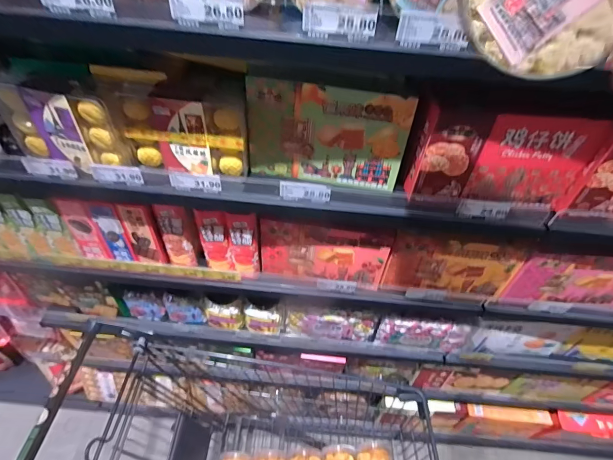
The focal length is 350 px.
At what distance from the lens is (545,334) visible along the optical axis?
97.3 cm

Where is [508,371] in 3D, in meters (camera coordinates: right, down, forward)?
(0.660, 0.463, 1.126)

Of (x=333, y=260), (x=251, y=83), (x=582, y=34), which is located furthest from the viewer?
(x=333, y=260)

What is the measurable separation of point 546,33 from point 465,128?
0.276 meters

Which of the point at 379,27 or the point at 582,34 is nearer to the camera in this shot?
the point at 582,34

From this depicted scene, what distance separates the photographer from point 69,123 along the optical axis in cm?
59.6

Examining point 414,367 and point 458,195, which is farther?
point 414,367

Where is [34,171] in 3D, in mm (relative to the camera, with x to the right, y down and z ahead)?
(-500, -108, 647)

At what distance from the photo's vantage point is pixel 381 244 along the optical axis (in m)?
0.735

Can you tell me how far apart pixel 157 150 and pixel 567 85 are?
26.45 inches

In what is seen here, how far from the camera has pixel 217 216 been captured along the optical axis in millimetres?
721

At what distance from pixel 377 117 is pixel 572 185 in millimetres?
381

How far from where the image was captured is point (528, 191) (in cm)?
63.3

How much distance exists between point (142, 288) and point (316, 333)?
50.8 centimetres

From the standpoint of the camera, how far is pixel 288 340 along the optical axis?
3.437 ft

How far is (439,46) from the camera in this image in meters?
0.440

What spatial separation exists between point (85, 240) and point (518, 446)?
1658 millimetres

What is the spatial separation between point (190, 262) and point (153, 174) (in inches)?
10.90

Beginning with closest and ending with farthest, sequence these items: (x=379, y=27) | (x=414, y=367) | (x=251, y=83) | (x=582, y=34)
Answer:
(x=582, y=34), (x=379, y=27), (x=251, y=83), (x=414, y=367)

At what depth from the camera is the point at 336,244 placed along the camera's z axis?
75.3cm

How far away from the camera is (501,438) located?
52.21 inches

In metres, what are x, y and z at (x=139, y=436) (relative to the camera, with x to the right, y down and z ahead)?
(-0.681, 0.841, 1.433)
